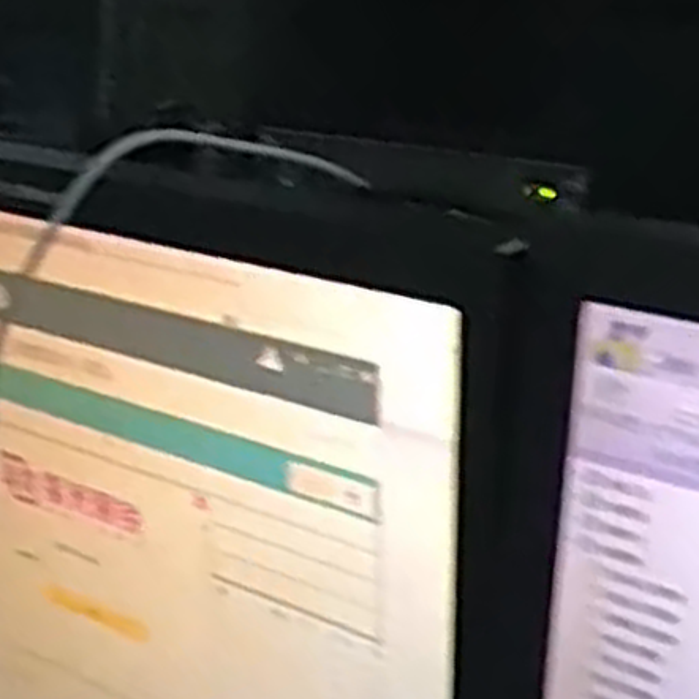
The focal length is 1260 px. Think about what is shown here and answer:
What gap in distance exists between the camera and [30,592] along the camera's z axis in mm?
502

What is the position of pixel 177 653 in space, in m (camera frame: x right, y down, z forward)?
(-0.062, 0.109, 0.448)

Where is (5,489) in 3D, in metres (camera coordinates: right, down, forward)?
(-0.132, 0.054, 0.490)

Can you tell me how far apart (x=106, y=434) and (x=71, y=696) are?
128mm

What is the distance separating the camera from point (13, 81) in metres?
1.005

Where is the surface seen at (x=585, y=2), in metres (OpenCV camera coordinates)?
(0.127, -0.184, 0.696)

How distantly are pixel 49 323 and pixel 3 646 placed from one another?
0.160 meters

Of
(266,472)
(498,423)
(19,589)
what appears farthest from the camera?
(19,589)

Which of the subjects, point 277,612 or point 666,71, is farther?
point 666,71

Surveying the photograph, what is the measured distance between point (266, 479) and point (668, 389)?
0.145 metres

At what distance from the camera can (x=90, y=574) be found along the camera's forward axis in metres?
0.468

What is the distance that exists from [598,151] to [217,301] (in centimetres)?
38.2

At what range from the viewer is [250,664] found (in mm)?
427

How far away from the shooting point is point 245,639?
0.422 metres

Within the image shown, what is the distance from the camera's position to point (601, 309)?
1.003ft

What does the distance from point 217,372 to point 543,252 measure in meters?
0.128

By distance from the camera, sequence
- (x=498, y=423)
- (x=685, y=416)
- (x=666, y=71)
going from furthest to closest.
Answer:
(x=666, y=71)
(x=498, y=423)
(x=685, y=416)

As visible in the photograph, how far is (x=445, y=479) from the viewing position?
346mm

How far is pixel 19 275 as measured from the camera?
44.5cm

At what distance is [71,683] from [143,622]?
64mm

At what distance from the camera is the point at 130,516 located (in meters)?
0.444

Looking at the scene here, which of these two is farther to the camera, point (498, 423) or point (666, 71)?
point (666, 71)
